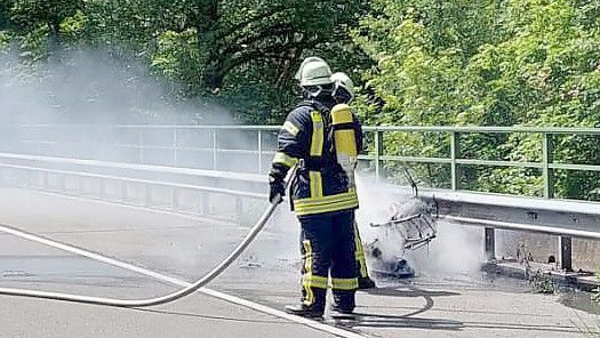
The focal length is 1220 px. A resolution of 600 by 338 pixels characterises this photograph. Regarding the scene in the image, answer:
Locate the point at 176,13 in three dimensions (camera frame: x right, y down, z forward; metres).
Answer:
(-2.78, -3.51, 27.44)

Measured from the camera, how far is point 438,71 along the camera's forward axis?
58.9 ft

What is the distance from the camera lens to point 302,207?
9100 millimetres

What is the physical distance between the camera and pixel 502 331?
8.59 m

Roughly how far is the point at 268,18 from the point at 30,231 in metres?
13.5

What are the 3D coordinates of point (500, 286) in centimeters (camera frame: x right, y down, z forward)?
(179, 105, 1087)

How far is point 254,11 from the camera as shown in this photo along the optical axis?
27910 millimetres

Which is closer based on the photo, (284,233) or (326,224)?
(326,224)

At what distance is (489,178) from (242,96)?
37.8 ft

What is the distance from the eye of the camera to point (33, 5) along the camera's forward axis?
32327 millimetres

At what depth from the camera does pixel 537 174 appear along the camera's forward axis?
16.3m

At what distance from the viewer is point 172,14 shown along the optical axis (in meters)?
27.4

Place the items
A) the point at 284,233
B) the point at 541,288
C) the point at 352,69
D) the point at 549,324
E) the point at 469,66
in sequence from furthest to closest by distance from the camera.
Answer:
the point at 352,69, the point at 469,66, the point at 284,233, the point at 541,288, the point at 549,324

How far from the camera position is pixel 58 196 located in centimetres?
2262

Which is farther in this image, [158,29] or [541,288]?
[158,29]

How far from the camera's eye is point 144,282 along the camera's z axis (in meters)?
11.3

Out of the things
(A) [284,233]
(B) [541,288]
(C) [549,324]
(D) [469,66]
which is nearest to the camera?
(C) [549,324]

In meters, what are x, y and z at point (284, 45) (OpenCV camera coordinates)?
(-0.38, -2.97, 29.18)

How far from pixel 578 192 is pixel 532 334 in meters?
6.34

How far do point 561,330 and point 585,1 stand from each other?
7138 mm

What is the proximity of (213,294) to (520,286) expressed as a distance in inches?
107

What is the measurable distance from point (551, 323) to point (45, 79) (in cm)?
2394

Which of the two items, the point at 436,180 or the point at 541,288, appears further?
the point at 436,180
